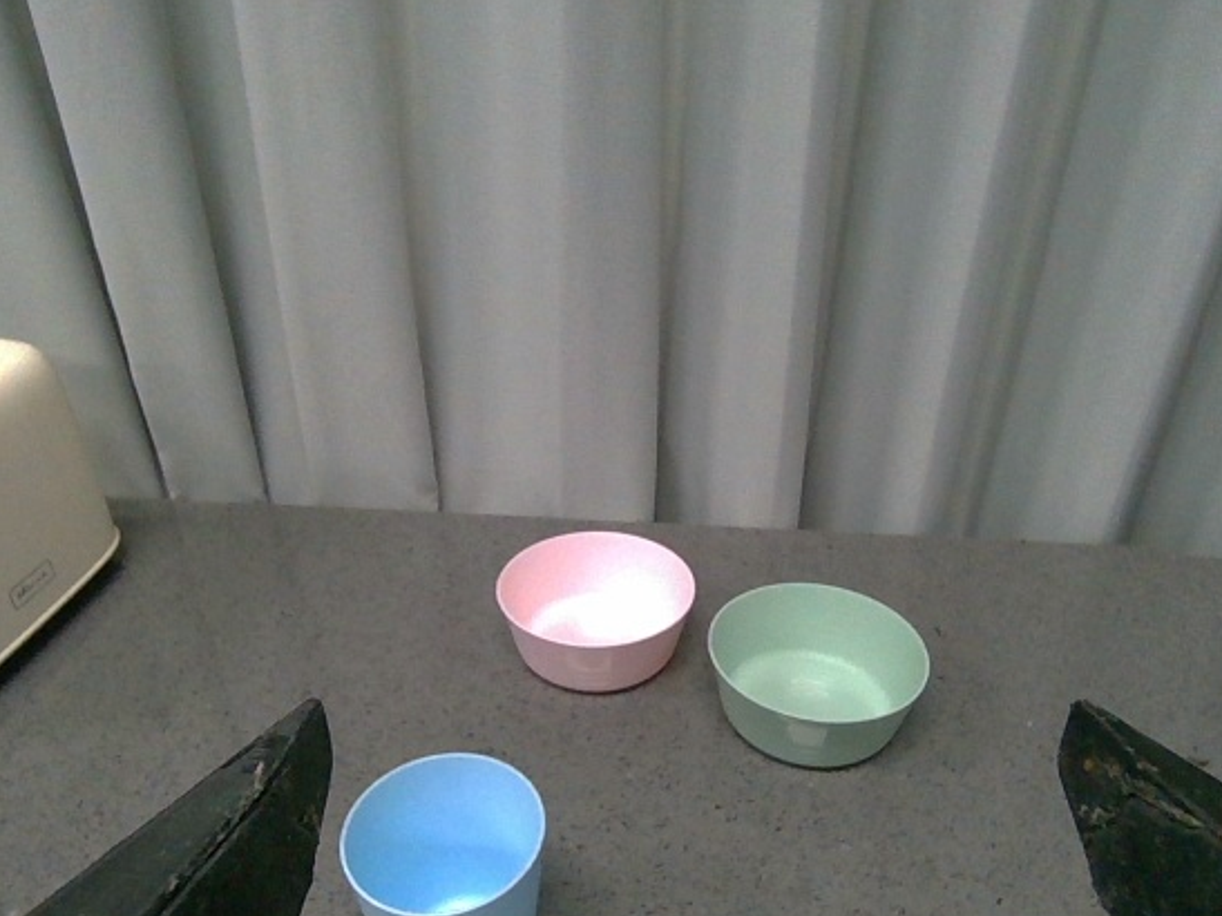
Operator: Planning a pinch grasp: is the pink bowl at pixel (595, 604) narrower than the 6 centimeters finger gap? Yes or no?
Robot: No
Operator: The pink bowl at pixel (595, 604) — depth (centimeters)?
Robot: About 58.8 centimeters
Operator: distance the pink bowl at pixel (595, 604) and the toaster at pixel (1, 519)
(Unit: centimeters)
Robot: About 36.1 centimeters
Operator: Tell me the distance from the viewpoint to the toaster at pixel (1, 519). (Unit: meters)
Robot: About 0.520 meters
